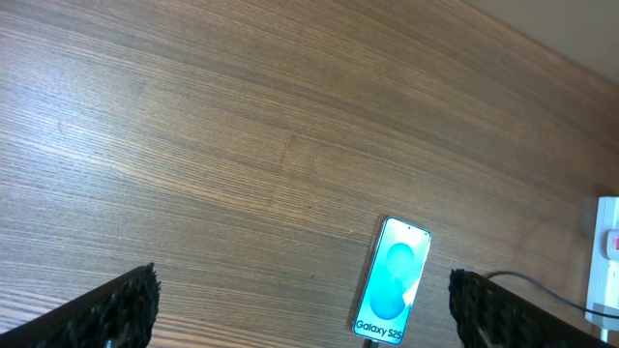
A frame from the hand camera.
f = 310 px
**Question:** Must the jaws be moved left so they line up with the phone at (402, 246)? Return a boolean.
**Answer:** False

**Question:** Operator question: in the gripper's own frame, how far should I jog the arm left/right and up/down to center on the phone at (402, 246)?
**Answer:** Move the gripper 11.6 cm to the right and 18.0 cm down.

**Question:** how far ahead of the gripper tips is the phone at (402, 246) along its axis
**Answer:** Close to 24.3 cm.

